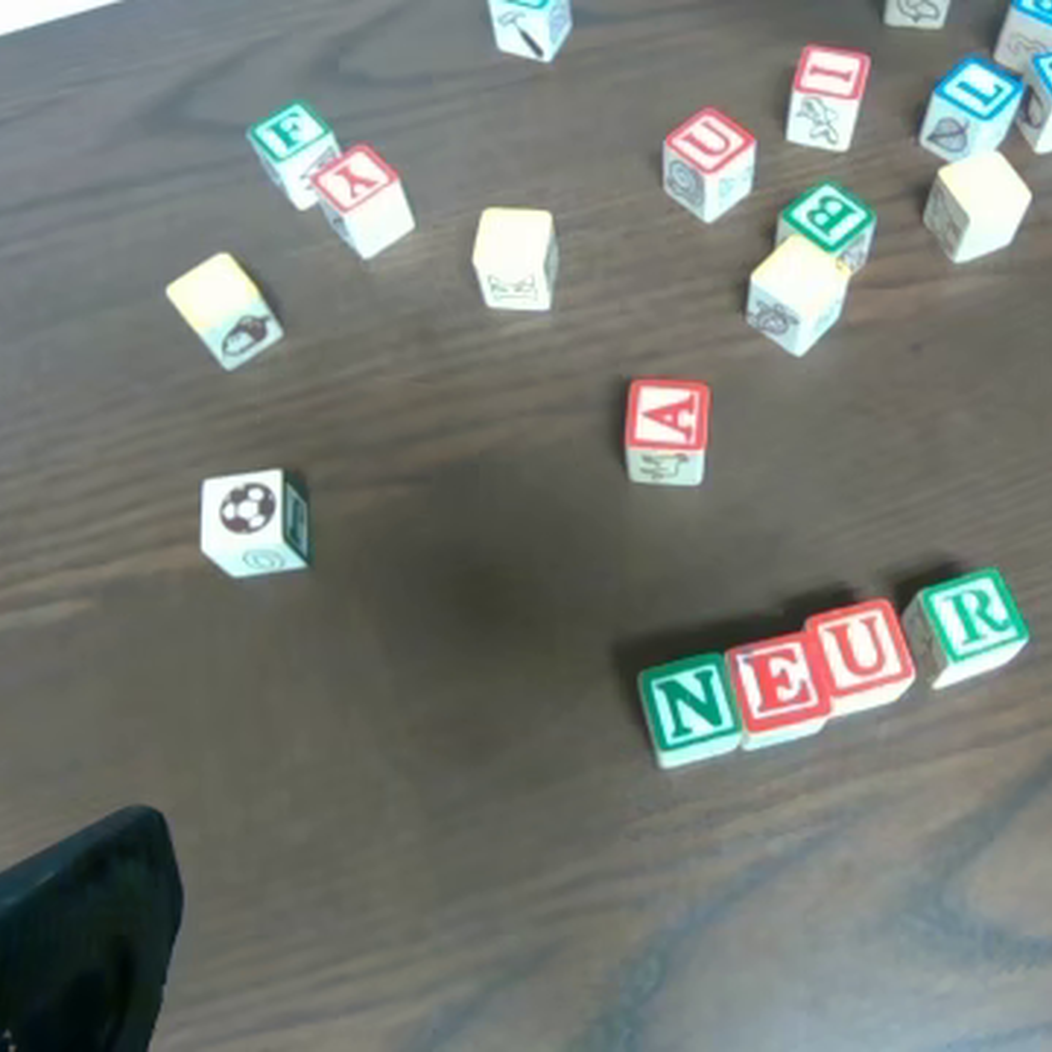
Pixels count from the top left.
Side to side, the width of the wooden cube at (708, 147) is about 4.3 centimeters.
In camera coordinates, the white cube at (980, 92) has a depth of 41.6 centimeters.
